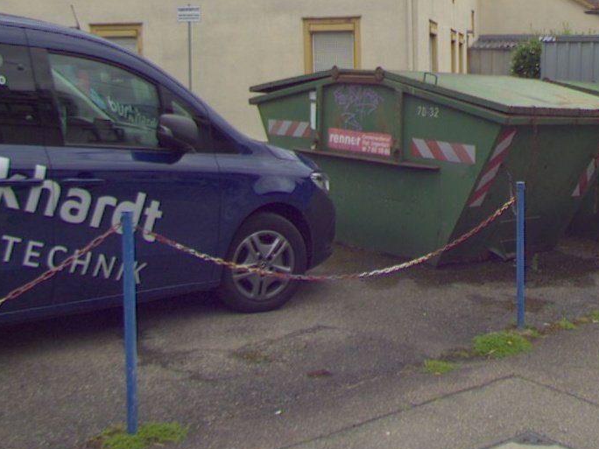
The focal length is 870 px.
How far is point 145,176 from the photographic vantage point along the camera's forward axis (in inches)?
196

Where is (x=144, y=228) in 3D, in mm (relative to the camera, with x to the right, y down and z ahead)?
(-851, 13, 5014)

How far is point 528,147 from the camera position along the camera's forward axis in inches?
265

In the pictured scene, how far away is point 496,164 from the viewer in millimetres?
6616

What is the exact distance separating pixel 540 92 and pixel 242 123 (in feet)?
8.62

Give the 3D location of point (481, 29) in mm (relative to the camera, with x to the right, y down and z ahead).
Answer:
(5998, -6173, 27845)

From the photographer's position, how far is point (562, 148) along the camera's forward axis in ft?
23.1

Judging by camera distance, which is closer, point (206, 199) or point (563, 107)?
point (206, 199)

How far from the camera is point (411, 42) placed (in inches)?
637

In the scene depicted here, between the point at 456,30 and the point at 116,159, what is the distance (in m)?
18.4

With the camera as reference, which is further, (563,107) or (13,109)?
(563,107)

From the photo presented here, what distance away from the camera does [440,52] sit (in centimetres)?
1898

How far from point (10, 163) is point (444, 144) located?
11.6 ft

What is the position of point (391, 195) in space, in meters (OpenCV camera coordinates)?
(0.79, -0.24, 7.47)

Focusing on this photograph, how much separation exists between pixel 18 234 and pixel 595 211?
5.90 meters

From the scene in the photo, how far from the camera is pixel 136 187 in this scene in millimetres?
4932

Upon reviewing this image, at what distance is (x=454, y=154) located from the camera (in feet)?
22.3

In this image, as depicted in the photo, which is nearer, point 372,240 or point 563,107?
point 563,107

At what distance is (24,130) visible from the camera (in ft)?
14.8

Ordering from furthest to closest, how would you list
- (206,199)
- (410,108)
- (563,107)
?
(410,108) → (563,107) → (206,199)

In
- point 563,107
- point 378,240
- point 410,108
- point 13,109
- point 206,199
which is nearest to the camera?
point 13,109

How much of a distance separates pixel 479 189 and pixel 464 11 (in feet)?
59.0

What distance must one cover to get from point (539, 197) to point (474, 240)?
71 cm
